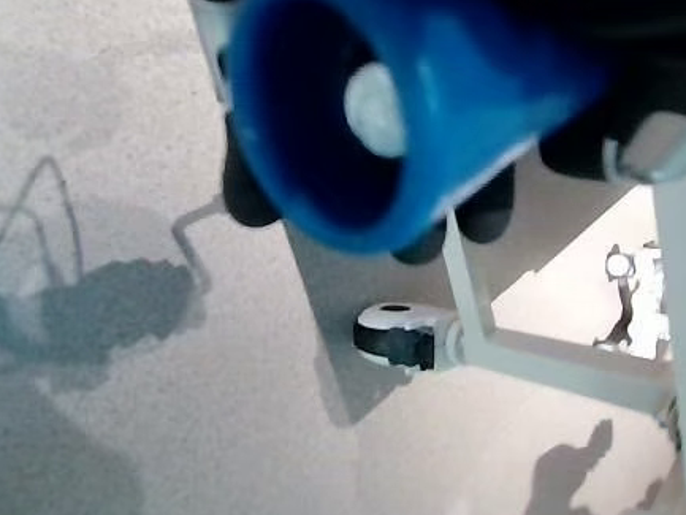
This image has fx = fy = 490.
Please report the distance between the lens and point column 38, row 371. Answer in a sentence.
The estimated depth of point column 38, row 371 from the camera is 457 mm.
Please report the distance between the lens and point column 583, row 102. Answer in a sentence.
The estimated depth of point column 583, row 102 from the camera is 79 mm.
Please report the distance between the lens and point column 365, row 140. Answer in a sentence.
The estimated depth of point column 365, row 140 from the camera is 90 mm.
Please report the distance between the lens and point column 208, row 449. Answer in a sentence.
The estimated depth of point column 208, row 449 from the camera is 532 mm.
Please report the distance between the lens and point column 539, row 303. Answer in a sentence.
The estimated depth of point column 539, row 303 from the camera is 826 mm.
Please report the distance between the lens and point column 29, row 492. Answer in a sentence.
The estimated depth of point column 29, row 492 from the camera is 454 mm.
